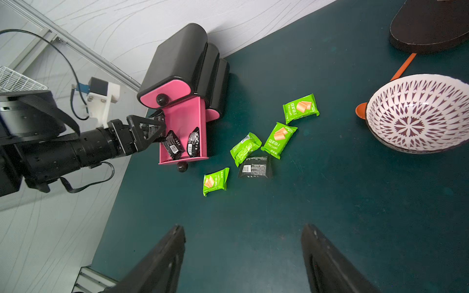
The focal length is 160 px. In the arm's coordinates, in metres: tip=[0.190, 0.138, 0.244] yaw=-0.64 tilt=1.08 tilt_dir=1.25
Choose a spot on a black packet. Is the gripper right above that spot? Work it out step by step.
Black packet: pixel (254, 167)
Spot straight below the gripper: (312, 243)
Error right in the picture ≈ -0.089 m
Error up in the picture ≈ 0.140 m
Picture right, in the arm's axes = (cos(yaw), sin(yaw)) = (cos(-0.64), sin(-0.64)) = (0.802, -0.597)
Picture up, in the arm's axes = (-sin(yaw), cos(yaw)) = (0.597, 0.802)
Move = error right · picture right + error up · picture up = -0.089 · (0.802, -0.597) + 0.140 · (0.597, 0.802) = (0.012, 0.165) m
Target = tip + move = (0.190, 0.138) + (0.012, 0.165) = (0.202, 0.303) m
Length of the move = √(0.012² + 0.165²) = 0.165 m
Lined up (within 0.02 m)? 0.165 ≥ 0.02, so no
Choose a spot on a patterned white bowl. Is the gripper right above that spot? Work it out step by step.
Patterned white bowl: pixel (417, 110)
Spot straight below the gripper: (312, 243)
Error right in the picture ≈ 0.197 m
Error up in the picture ≈ 0.171 m
Picture right, in the arm's axes = (cos(yaw), sin(yaw)) = (cos(-0.64), sin(-0.64)) = (0.802, -0.597)
Picture up, in the arm's axes = (-sin(yaw), cos(yaw)) = (0.597, 0.802)
Move = error right · picture right + error up · picture up = 0.197 · (0.802, -0.597) + 0.171 · (0.597, 0.802) = (0.260, 0.020) m
Target = tip + move = (0.190, 0.138) + (0.260, 0.020) = (0.450, 0.158) m
Length of the move = √(0.260² + 0.020²) = 0.261 m
Lined up (within 0.02 m)? 0.261 ≥ 0.02, so no
